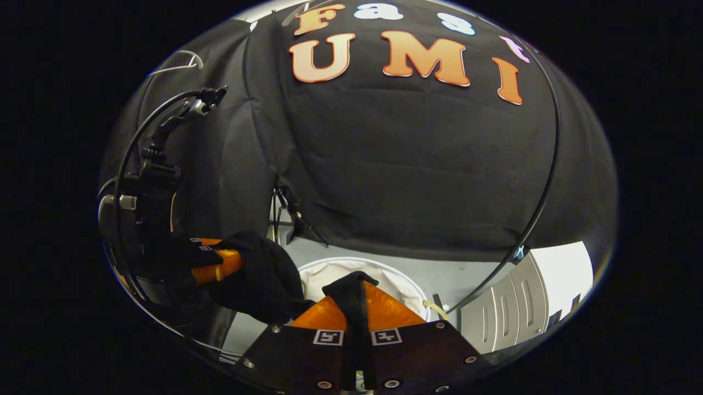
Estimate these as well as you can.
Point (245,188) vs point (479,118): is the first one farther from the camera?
yep

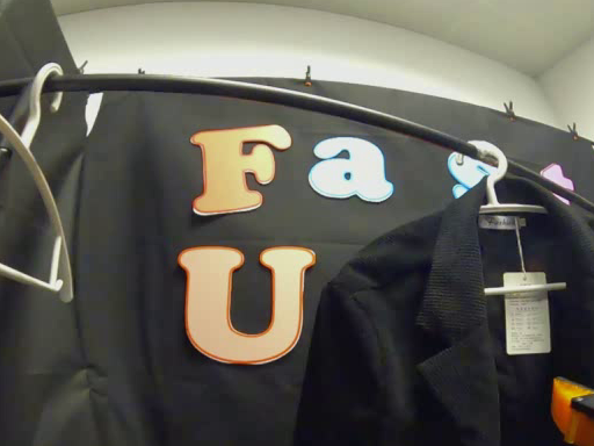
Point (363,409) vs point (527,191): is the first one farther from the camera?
nope

